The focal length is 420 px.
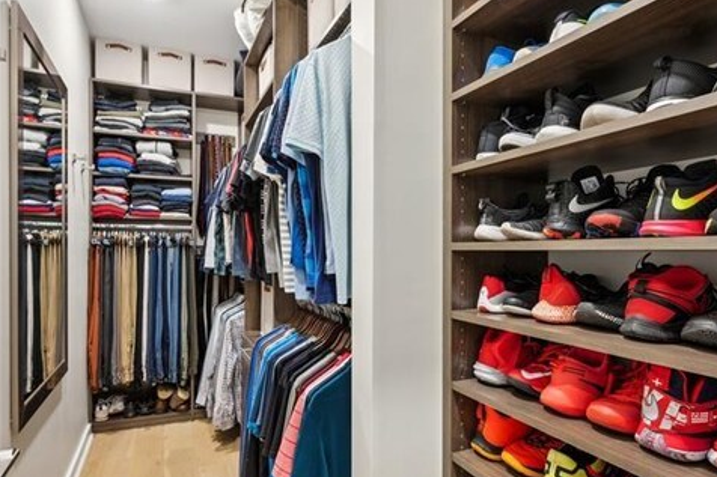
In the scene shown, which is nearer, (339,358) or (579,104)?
(579,104)

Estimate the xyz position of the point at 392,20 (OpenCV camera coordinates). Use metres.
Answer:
(0.08, -0.53, 1.04)

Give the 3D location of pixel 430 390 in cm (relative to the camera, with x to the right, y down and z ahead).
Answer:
(18, 40, 110)

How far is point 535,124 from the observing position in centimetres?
105

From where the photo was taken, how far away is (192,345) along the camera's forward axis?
303cm

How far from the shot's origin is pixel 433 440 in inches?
43.5

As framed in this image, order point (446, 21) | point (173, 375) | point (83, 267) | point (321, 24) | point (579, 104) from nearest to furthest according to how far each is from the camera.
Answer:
point (579, 104)
point (446, 21)
point (321, 24)
point (83, 267)
point (173, 375)

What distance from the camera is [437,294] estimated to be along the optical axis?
1.11 metres

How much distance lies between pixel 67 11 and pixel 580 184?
8.37 feet

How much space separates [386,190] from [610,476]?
2.53 ft

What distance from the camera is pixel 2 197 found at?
123 centimetres

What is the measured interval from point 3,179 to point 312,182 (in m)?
0.94

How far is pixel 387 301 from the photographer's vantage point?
3.33 ft

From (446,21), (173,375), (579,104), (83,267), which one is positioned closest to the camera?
(579,104)

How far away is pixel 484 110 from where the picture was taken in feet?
3.84

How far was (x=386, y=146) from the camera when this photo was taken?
1.02m

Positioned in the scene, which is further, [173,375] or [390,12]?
[173,375]

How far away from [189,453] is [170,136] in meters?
2.16

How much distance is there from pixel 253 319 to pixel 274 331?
2.17ft

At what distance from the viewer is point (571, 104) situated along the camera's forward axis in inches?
35.9

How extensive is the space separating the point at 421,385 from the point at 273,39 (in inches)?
59.3

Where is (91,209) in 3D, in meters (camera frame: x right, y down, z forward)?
(-1.80, -0.19, 2.77)

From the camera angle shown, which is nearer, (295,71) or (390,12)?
(390,12)
